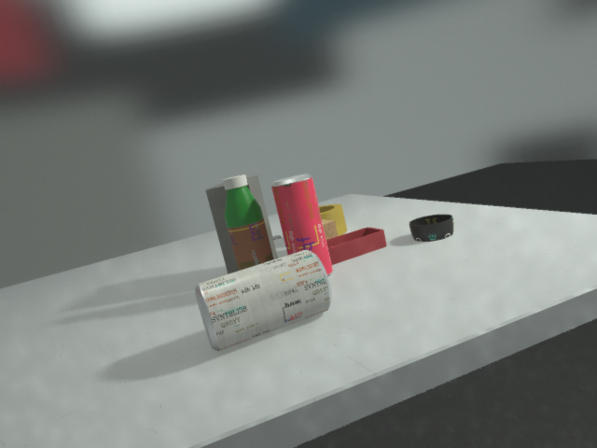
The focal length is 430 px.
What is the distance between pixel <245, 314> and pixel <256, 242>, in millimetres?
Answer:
168 mm
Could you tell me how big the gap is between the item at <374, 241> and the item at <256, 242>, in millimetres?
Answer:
69 mm
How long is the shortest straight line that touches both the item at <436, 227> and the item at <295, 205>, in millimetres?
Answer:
139 mm
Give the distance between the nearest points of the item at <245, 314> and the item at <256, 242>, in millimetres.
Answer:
88 mm
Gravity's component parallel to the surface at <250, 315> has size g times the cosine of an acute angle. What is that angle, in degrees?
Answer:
0°
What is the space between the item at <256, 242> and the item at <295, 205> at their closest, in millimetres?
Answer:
21 mm
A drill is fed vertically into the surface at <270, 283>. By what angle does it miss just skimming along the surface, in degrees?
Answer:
38°
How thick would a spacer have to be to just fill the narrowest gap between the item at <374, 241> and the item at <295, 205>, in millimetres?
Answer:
15 mm
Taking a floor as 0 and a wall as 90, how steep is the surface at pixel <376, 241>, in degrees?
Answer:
90°
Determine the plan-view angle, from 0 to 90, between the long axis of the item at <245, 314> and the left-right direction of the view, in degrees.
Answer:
21°
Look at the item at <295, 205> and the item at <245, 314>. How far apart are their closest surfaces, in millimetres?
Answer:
60 mm
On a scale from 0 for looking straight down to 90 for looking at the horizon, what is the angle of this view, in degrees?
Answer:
80°
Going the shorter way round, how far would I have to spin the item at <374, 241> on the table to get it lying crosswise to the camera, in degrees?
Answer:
21°
